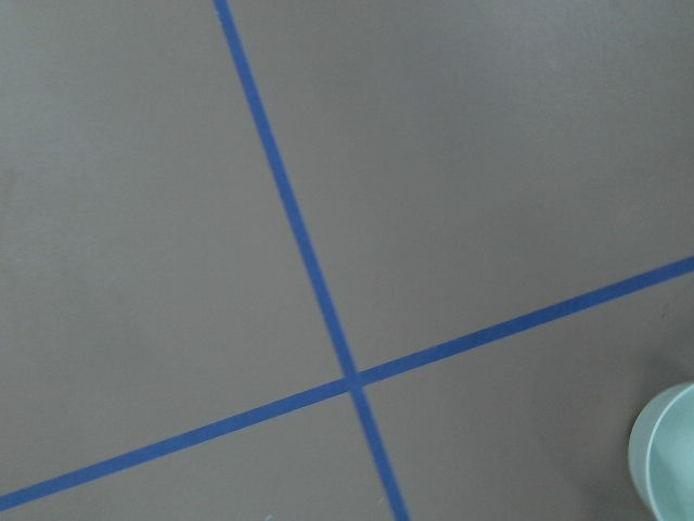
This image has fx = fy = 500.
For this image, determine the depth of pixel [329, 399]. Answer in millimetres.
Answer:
363 mm
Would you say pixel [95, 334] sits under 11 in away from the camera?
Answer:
Nope
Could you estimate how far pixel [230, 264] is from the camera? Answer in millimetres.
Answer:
376 mm
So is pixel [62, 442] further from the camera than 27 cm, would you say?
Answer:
Yep
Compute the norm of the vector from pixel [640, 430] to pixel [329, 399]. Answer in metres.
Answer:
0.21 m
